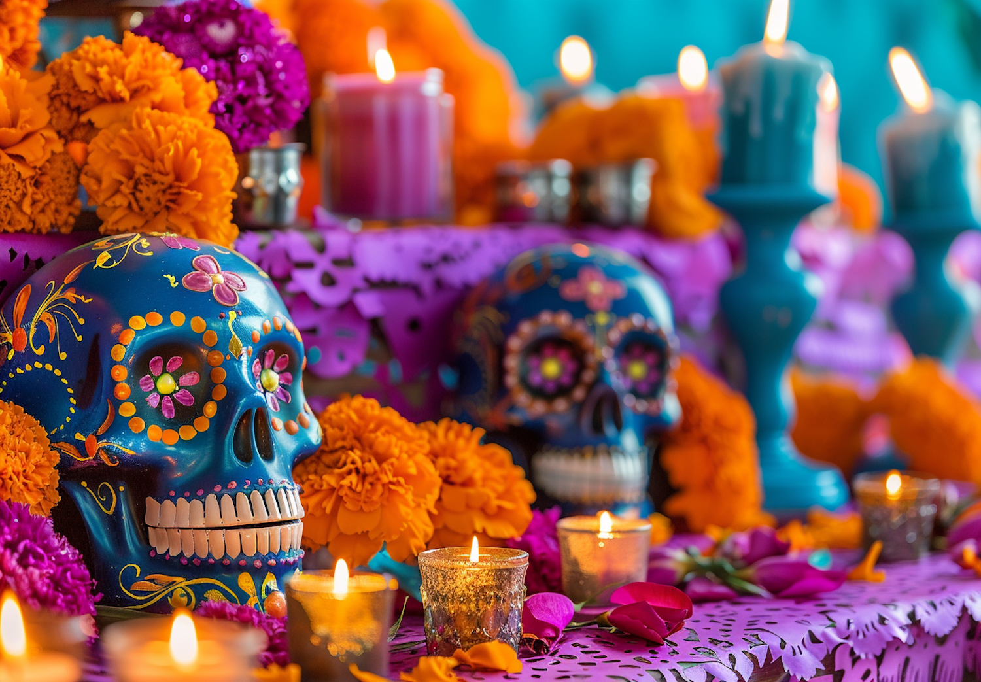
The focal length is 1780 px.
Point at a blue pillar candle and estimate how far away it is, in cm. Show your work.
Location: (775, 116)
Edge pixels: (769, 39), (777, 182)
Span in the image = sqrt((777 - 769)^2 + (182 - 39)^2) = 143 px
Real span ≈ 9.2 cm
Distance = focal length * real span / span in the image = 1780 * 9.2 / 143 = 114.5 cm
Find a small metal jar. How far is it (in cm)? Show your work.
Location: (613, 193)
Edge pixels: (572, 206), (649, 182)
Span in the image = sqrt((649 - 572)^2 + (206 - 182)^2) = 81 px
Real span ≈ 5.3 cm
Distance = focal length * real span / span in the image = 1780 * 5.3 / 81 = 116.5 cm
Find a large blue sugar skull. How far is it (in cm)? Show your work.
Location: (573, 371)
Edge pixels: (539, 249), (608, 507)
Span in the image = sqrt((608 - 539)^2 + (507 - 249)^2) = 267 px
Real span ≈ 14.8 cm
Distance = focal length * real span / span in the image = 1780 * 14.8 / 267 = 98.7 cm
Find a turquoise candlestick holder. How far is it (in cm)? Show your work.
Location: (773, 335)
Edge pixels: (758, 184), (794, 511)
Span in the image = sqrt((794 - 758)^2 + (511 - 184)^2) = 329 px
Real span ≈ 21.1 cm
Distance = focal length * real span / span in the image = 1780 * 21.1 / 329 = 114.2 cm
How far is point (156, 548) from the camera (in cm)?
81.1
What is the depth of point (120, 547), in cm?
81.3
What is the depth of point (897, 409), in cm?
118.1
